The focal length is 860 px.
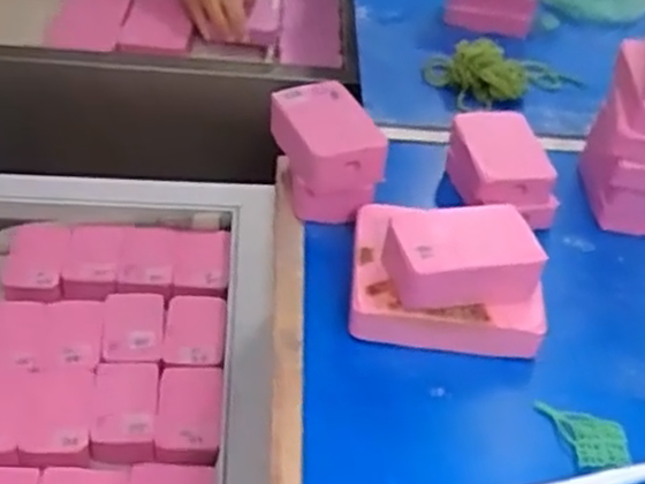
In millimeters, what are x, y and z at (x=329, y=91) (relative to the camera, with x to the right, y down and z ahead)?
(4, -89, 514)

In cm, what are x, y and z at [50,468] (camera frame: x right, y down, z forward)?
(-18.3, 15.2, 56.6)

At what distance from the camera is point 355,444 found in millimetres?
396

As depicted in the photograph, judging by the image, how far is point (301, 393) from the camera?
0.414 metres

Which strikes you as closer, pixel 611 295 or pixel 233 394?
pixel 611 295

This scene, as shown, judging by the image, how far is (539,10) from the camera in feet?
2.360

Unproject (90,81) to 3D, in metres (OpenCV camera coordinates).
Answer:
(-0.215, -0.149, 0.796)

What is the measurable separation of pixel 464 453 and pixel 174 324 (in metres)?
0.333

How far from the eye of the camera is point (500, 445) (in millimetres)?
400

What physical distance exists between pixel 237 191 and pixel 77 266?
15.8 cm

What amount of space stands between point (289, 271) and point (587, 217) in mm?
190

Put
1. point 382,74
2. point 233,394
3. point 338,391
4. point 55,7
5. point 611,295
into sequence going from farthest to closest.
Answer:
point 55,7 → point 382,74 → point 233,394 → point 611,295 → point 338,391

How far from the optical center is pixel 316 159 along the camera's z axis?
0.478 metres

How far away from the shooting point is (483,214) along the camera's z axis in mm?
446

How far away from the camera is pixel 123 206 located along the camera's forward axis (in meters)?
0.753

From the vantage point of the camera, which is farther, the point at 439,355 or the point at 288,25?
the point at 288,25

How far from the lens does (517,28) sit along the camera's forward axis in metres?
0.720

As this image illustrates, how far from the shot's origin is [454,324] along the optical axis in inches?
16.88

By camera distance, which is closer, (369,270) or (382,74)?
(369,270)

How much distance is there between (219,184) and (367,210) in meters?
0.318

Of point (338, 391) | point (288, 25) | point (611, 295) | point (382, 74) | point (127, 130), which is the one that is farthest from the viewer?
point (288, 25)

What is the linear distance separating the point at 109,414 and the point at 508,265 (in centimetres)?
31.6

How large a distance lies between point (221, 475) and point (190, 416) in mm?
50
